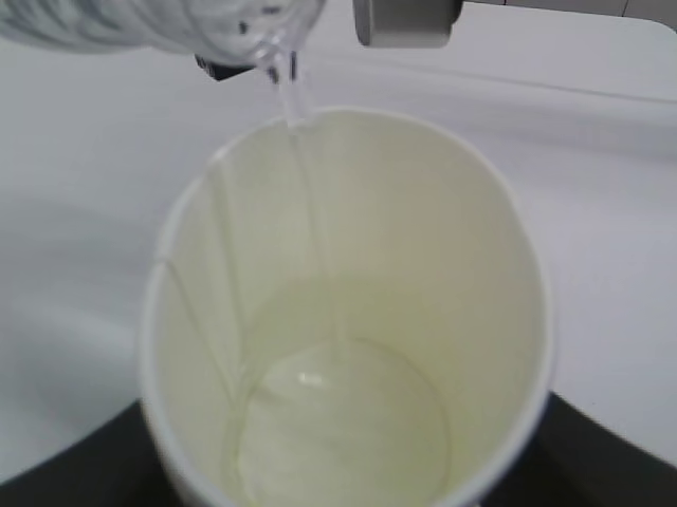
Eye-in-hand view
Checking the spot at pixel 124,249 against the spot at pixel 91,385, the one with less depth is the spot at pixel 91,385.
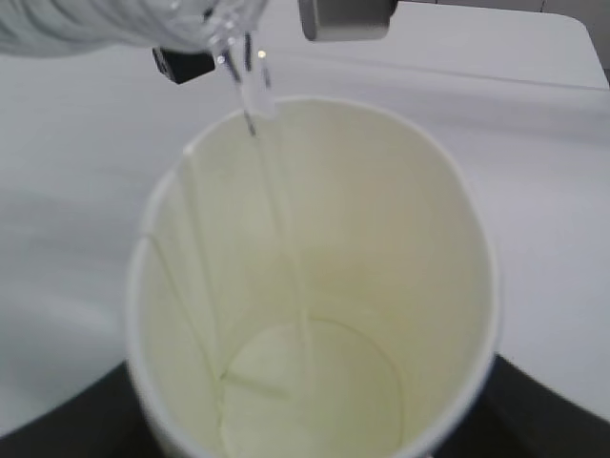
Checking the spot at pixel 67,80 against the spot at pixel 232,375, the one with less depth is the spot at pixel 232,375.
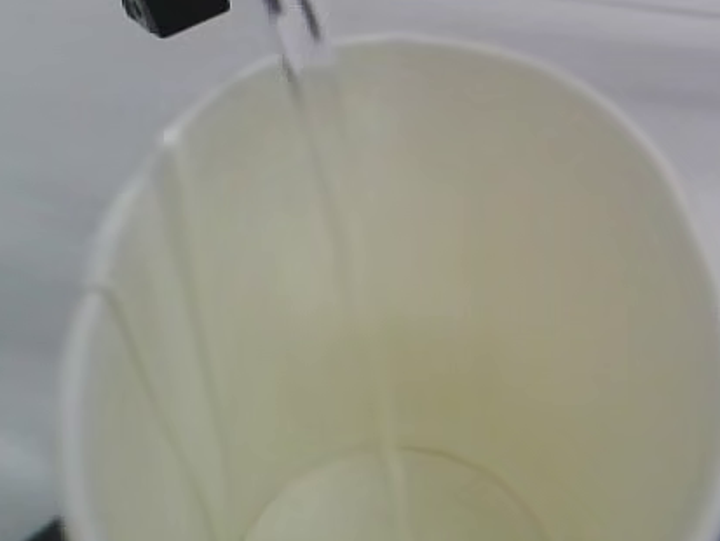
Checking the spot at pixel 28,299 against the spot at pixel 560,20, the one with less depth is the spot at pixel 28,299.
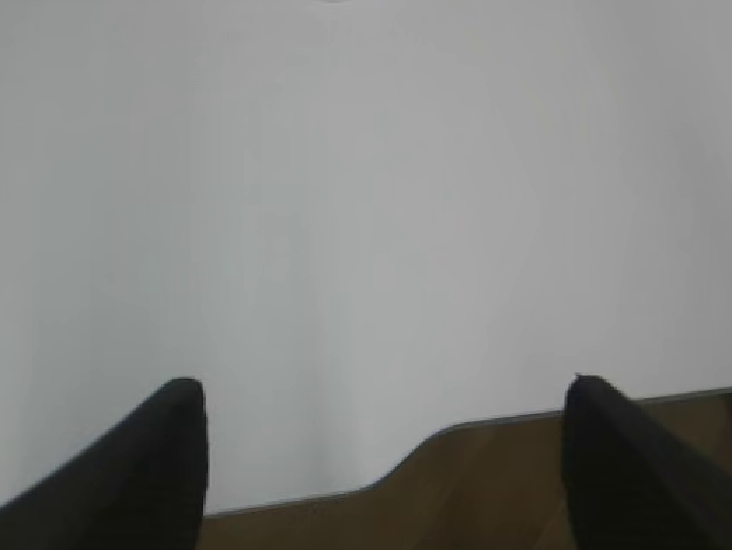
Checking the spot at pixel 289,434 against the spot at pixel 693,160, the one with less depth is the spot at pixel 289,434.
